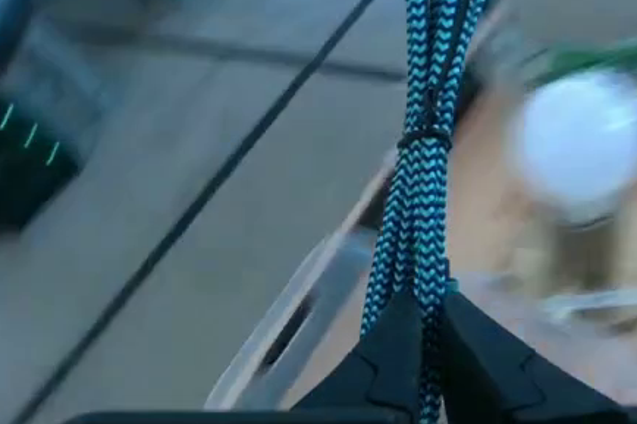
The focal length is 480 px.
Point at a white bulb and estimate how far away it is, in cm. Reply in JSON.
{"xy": [583, 148], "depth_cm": 20.1}
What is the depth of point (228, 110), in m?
2.114
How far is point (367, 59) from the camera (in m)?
1.959
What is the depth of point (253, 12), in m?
2.558
